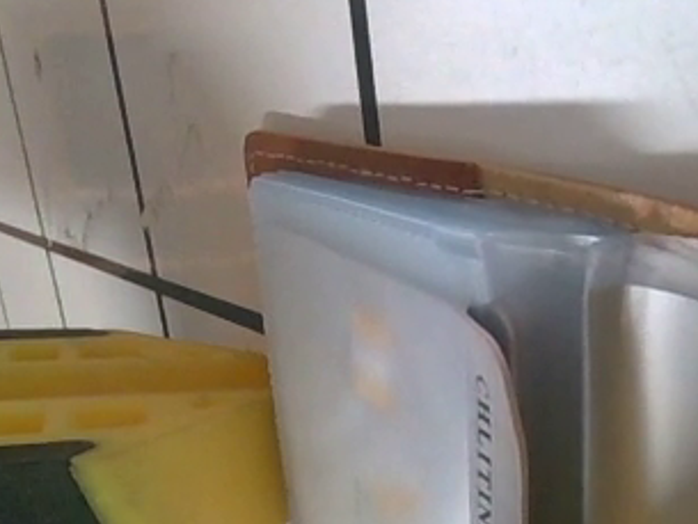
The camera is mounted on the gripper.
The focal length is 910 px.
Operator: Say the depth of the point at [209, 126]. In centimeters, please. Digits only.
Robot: 16.7
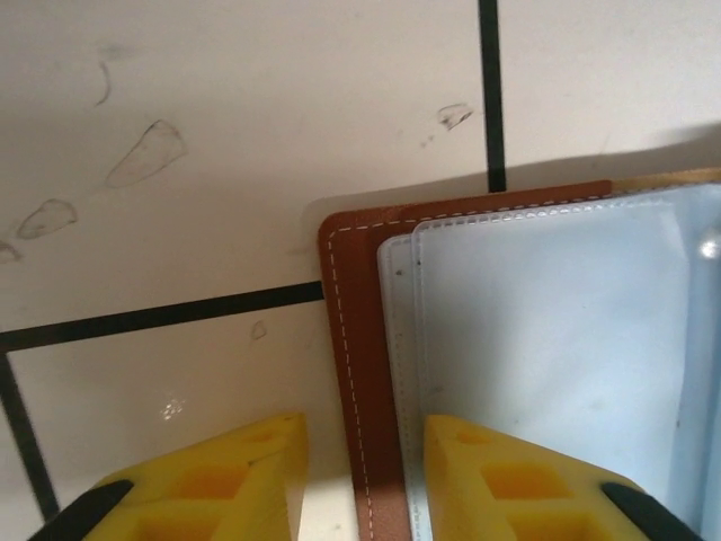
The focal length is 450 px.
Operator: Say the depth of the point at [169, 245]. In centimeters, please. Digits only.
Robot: 8.3
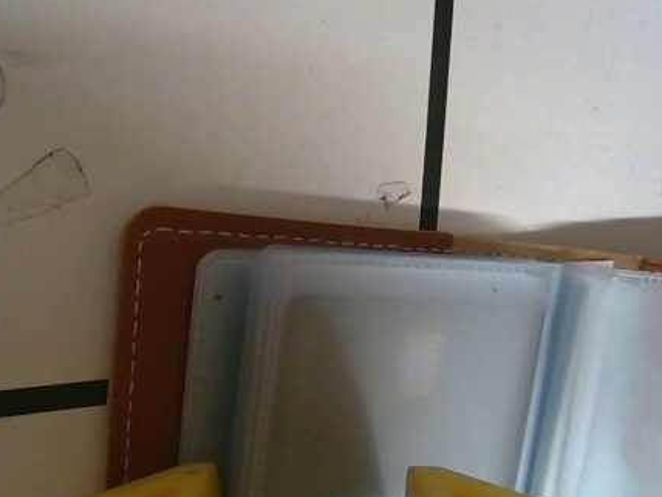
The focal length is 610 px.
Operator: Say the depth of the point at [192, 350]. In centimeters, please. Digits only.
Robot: 8.6
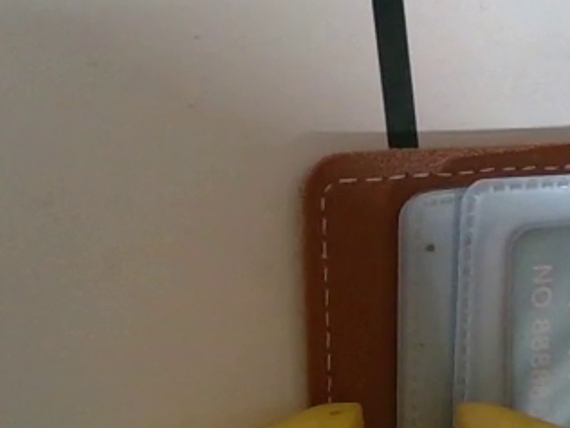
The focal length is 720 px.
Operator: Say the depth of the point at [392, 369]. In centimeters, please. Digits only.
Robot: 9.1
